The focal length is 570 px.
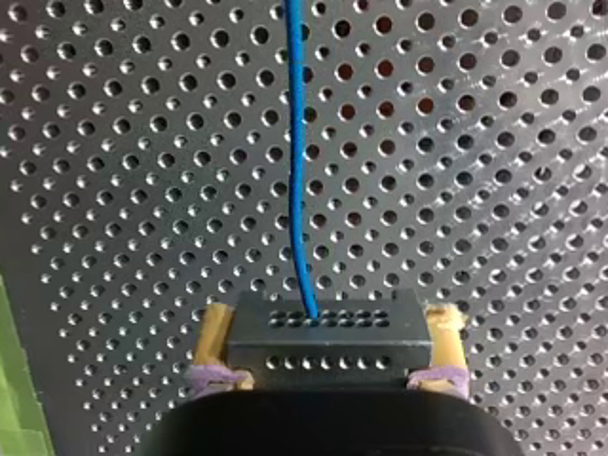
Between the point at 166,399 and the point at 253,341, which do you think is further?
the point at 166,399

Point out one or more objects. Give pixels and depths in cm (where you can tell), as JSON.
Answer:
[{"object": "black connector", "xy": [327, 337], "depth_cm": 11.3}, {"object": "blue cable", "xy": [295, 143]}]

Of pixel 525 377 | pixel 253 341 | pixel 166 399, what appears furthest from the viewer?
pixel 166 399

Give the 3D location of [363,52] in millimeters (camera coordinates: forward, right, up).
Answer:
(287, 30, 87)

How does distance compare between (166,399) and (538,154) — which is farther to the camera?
(166,399)

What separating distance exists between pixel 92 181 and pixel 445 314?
10.05 inches

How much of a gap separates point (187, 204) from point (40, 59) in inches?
4.06

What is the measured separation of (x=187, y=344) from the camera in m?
0.368

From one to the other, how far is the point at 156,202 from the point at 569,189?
226mm

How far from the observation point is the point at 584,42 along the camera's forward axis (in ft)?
0.887

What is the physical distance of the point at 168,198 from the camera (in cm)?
32.7

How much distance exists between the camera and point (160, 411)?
1.292 ft

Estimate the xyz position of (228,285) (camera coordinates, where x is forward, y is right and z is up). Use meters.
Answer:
(0.352, -0.046, -0.036)

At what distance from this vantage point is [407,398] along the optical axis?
3.21 inches

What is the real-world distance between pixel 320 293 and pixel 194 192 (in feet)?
0.310

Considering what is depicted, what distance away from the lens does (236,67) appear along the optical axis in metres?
0.293

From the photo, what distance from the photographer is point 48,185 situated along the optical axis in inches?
13.15

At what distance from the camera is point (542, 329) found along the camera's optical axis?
337 mm
